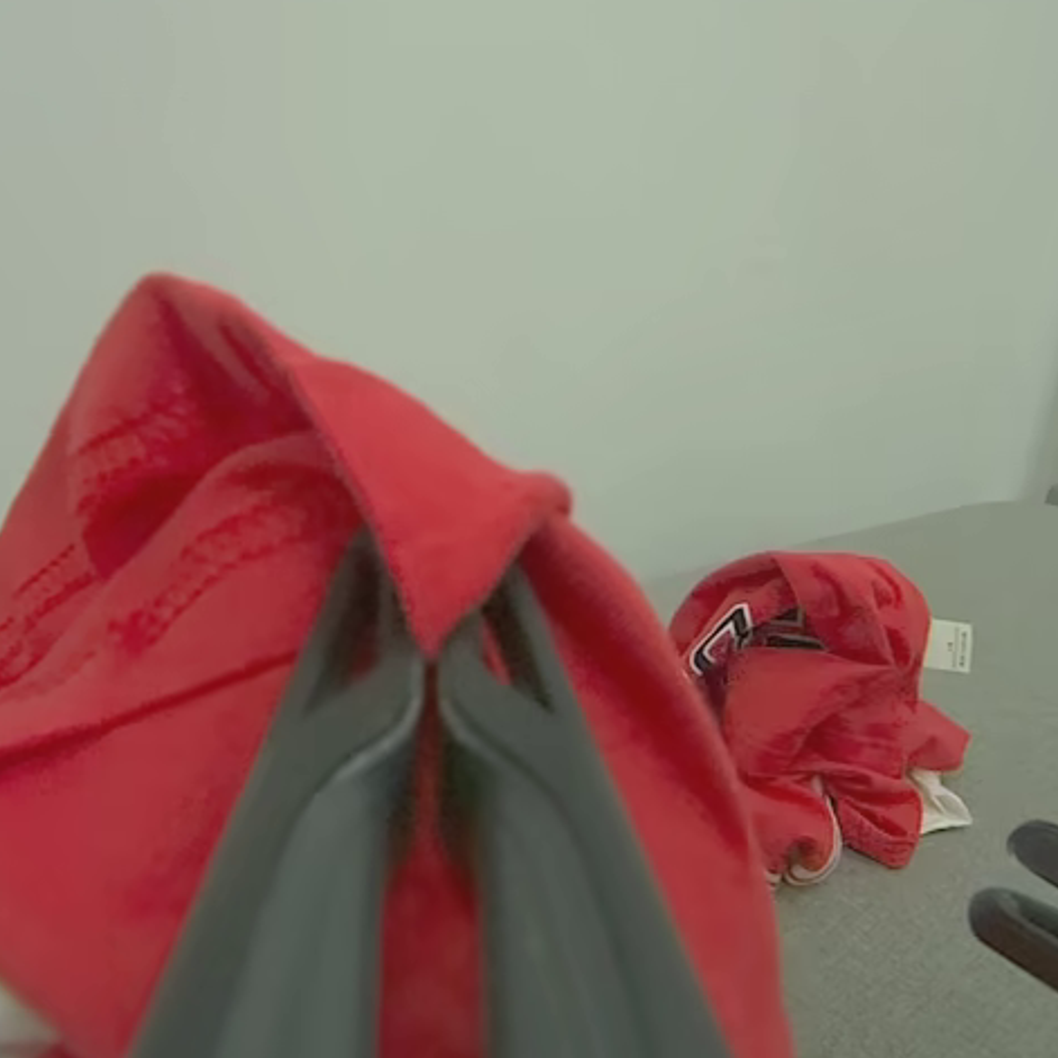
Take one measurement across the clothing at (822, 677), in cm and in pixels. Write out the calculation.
Physical span ≈ 15.6 cm
Edge pixels: (770, 554), (902, 864)
Span in pixels = √((902 − 770)² + (864 − 554)²) = 337 px
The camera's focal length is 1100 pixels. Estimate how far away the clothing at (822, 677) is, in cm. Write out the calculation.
Depth = focal length × physical span / span in pixels = 1100 × 15.6 / 337 = 50.9 cm
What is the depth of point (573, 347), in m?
1.067
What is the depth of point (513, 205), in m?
0.964
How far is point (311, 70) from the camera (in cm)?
80.4
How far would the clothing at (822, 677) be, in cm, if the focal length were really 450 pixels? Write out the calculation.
Depth = focal length × physical span / span in pixels = 450 × 15.6 / 337 = 20.8 cm
